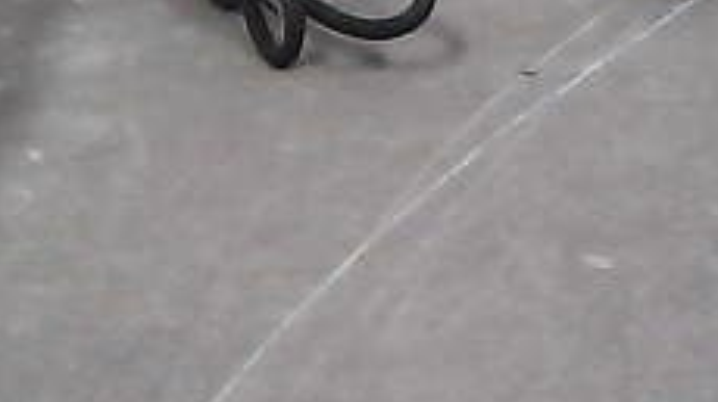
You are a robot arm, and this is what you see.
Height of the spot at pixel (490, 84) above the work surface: 0 mm
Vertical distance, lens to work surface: 209 mm
